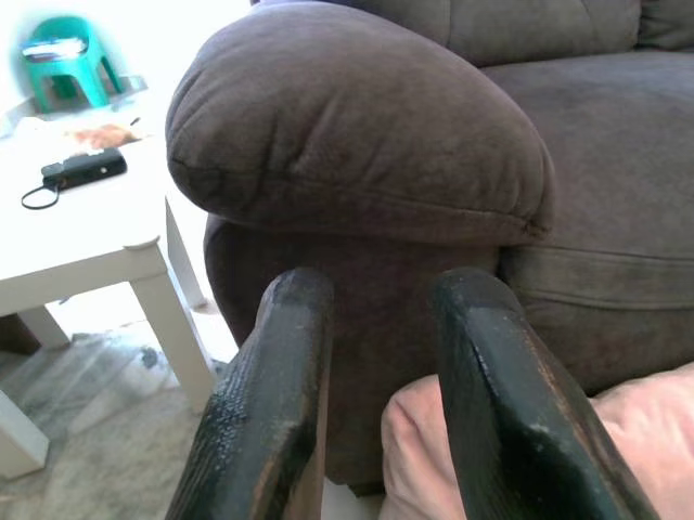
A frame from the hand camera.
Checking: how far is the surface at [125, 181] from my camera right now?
67.7 centimetres
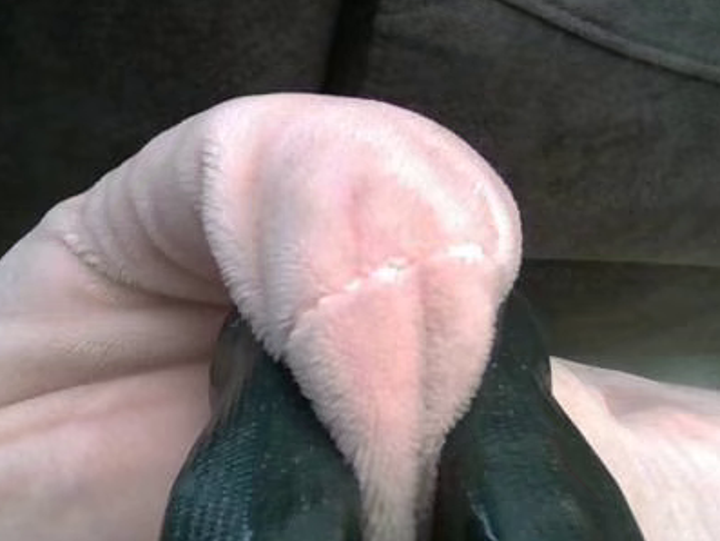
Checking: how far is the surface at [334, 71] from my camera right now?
27.1 centimetres
